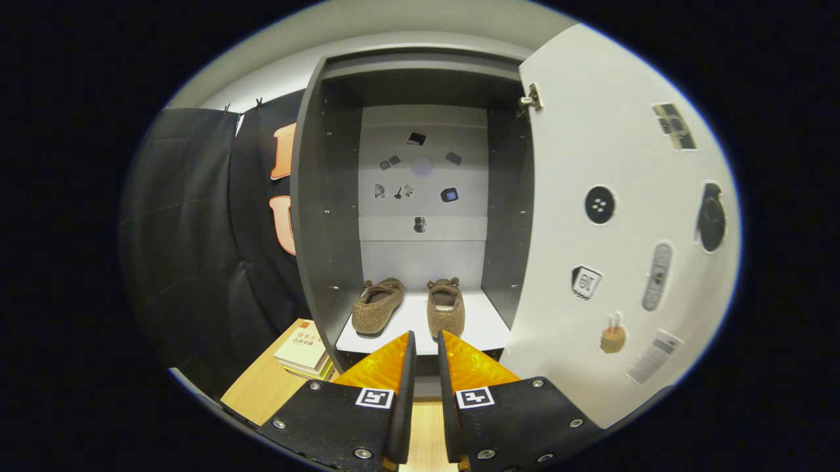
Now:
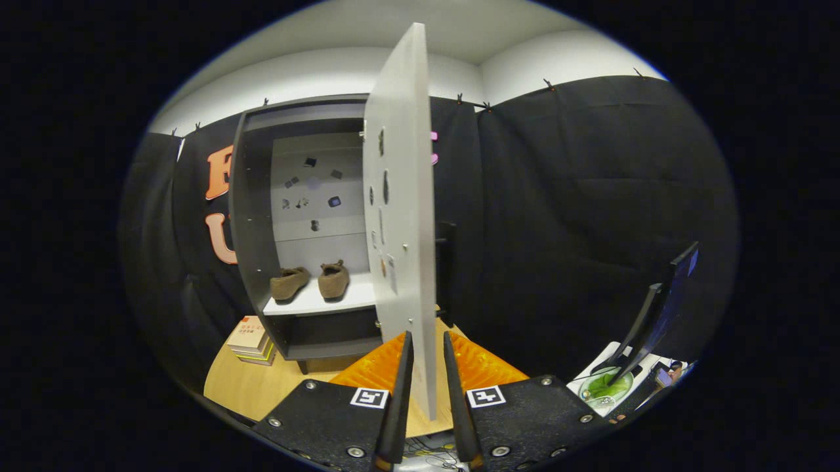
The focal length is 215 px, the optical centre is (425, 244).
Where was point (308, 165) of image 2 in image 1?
[413, 142]
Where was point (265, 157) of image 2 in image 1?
[351, 126]
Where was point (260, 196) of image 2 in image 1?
[343, 177]
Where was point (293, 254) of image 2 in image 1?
[383, 259]
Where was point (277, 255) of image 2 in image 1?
[361, 260]
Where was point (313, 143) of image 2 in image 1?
[421, 115]
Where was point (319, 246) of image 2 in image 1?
[422, 253]
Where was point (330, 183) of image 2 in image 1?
[444, 169]
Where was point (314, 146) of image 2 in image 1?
[423, 119]
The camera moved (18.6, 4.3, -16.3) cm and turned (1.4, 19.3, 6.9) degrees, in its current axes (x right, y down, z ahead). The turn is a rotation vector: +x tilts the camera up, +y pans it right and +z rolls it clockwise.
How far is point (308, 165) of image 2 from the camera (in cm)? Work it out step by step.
Match in image 1: (413, 142)
Lens distortion: too large to triangulate
Depth ≈ 64.2 cm
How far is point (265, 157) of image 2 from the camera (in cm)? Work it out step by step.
Match in image 1: (351, 126)
Lens distortion: too large to triangulate
Depth ≈ 51.4 cm
